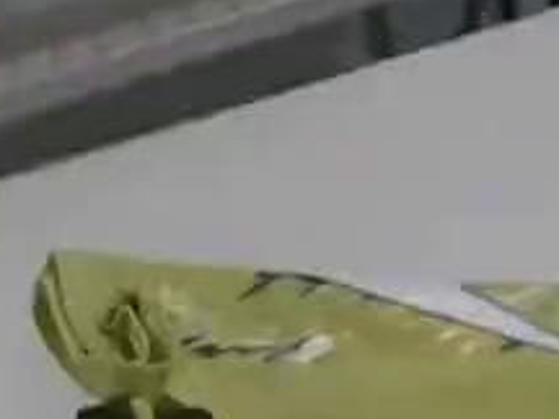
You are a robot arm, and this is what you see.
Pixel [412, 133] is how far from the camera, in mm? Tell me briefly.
From the lens, pixel [412, 133] is about 527 mm away.
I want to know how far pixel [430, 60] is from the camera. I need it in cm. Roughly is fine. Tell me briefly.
Relative to the camera, pixel [430, 60] sits at a depth of 62 cm.
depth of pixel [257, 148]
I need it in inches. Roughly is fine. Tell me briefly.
Pixel [257, 148] is at a depth of 22 in.
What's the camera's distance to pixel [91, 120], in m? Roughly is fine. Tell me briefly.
Pixel [91, 120] is at a depth of 1.39 m.
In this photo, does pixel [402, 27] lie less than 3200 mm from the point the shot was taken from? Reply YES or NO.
YES
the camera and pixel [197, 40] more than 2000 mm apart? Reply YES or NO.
NO
